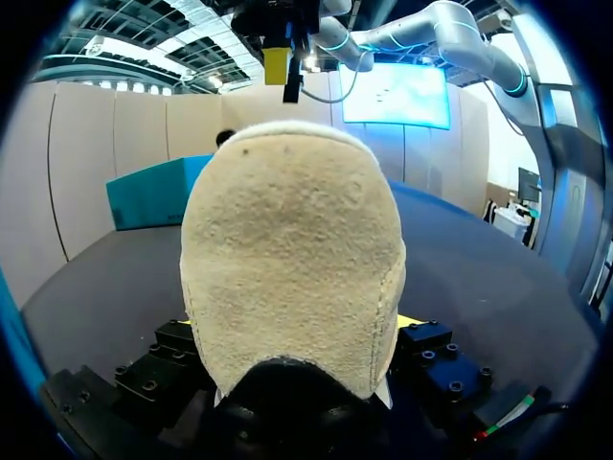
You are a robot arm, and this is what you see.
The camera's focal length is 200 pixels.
Q1. Would you say pixel (339, 80) is behind pixel (320, 312), depth-wise, from the camera's view? Write 1 for yes and 0 for no.
A1. 1

Q2. Estimate the camera's range to pixel (358, 128). Use a full sentence.
A2. From the viewpoint of this photo, pixel (358, 128) is 1.91 metres away.

Q3. Give the 3D distance separating pixel (338, 338) and pixel (339, 80). Use a full sentence.
A3. Measured point to point, pixel (338, 338) and pixel (339, 80) are 2.52 metres apart.

Q4. I'd like to know which is nearer the camera: pixel (164, 107) or pixel (338, 338). Use a full sentence.
A4. Between pixel (164, 107) and pixel (338, 338), the one more in the foreground is pixel (338, 338).

Q5. Give an estimate of the distance between pixel (167, 122) and pixel (320, 312). Tell me briefly.
A5. Straight-line distance, pixel (167, 122) to pixel (320, 312): 2.74 metres.

Q6. Estimate how far pixel (164, 107) lies from pixel (358, 128) in the physical scene. Use a full sentence.
A6. The 3D distance between pixel (358, 128) and pixel (164, 107) comes to 2.31 metres.

